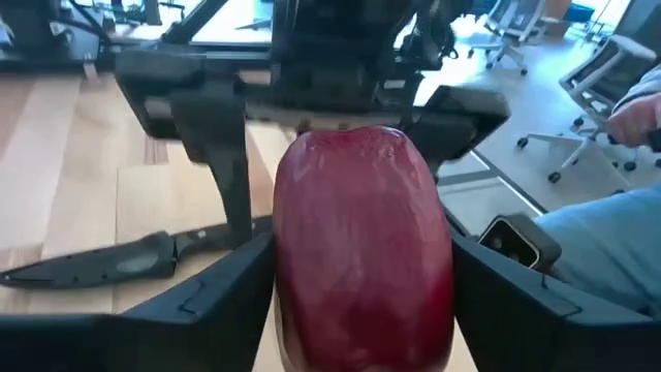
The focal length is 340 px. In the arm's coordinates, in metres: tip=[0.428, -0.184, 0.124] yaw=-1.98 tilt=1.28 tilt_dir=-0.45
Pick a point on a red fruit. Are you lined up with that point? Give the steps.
Red fruit: pixel (360, 248)
Going straight down, the gripper lands at: (363, 248)
Offset right in the image ≈ -0.006 m
Offset up in the image ≈ -0.020 m
Image right, in the arm's axes = (cos(yaw), sin(yaw)) = (cos(-1.98), sin(-1.98)) = (-0.398, -0.917)
Image up, in the arm's axes = (-sin(yaw), cos(yaw)) = (0.917, -0.398)
Move = offset right × image right + offset up × image up = -0.006 × (-0.398, -0.917) + (-0.020) × (0.917, -0.398) = (-0.016, 0.013) m
New position = tip + move = (0.428, -0.184) + (-0.016, 0.013) = (0.412, -0.171) m
Length of the move = √((-0.016)² + 0.013²) = 0.021 m
Lined up (within 0.02 m)? 0.021 ≥ 0.02, so no
